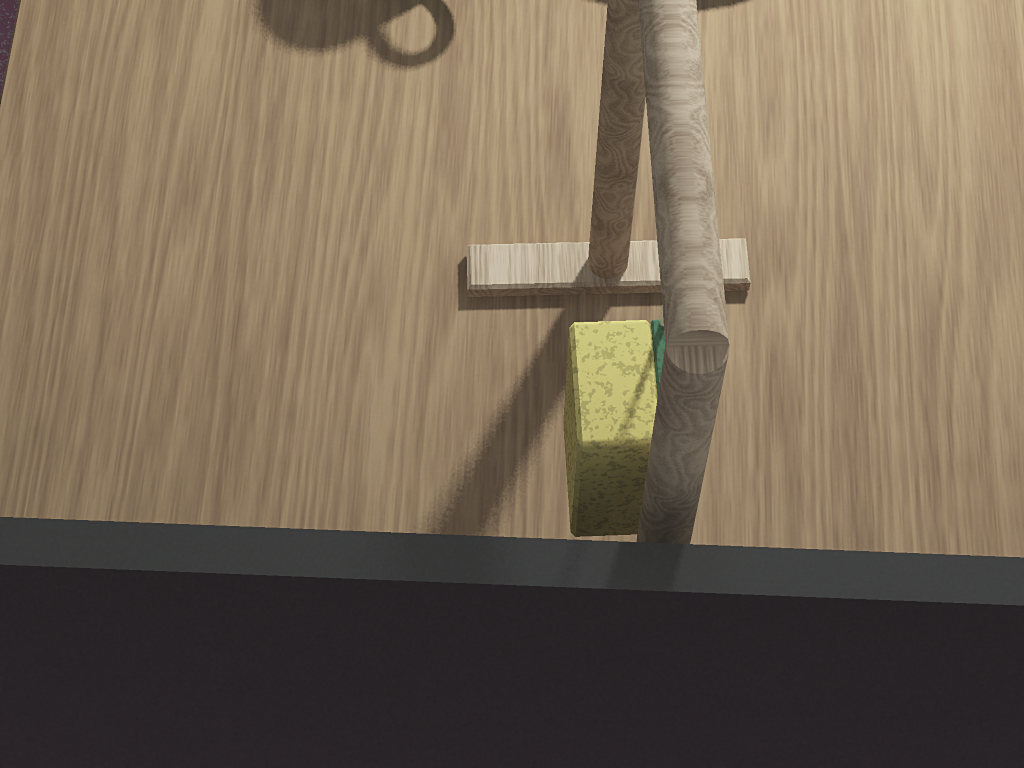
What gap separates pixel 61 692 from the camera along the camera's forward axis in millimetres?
909

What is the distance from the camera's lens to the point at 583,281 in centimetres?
116.5

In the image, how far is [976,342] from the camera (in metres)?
1.16

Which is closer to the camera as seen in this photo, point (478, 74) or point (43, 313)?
point (43, 313)

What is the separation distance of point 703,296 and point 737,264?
17.52 inches

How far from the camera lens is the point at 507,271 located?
116.8 centimetres

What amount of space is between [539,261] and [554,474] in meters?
0.13

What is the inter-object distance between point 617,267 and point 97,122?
1.073 feet

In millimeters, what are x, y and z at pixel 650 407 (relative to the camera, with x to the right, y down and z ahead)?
(56, 10, 839)

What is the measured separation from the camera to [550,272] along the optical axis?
1168 millimetres

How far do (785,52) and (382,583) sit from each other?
1.929ft

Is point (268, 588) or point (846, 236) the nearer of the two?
point (268, 588)

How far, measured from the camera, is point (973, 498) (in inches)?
43.90

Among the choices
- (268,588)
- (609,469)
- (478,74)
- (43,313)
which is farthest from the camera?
(478,74)

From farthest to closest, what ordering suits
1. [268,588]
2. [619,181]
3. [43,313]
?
[43,313] > [619,181] > [268,588]

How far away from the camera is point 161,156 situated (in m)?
1.22

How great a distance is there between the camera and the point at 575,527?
2.952 feet

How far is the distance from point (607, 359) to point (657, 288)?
1.069ft

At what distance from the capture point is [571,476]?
0.89 m

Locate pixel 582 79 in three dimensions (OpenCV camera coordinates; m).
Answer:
(0.043, -0.184, 1.248)

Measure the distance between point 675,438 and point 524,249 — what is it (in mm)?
415

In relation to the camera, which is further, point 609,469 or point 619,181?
point 619,181

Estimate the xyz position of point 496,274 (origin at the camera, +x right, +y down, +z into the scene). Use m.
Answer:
(-0.009, -0.062, 1.167)
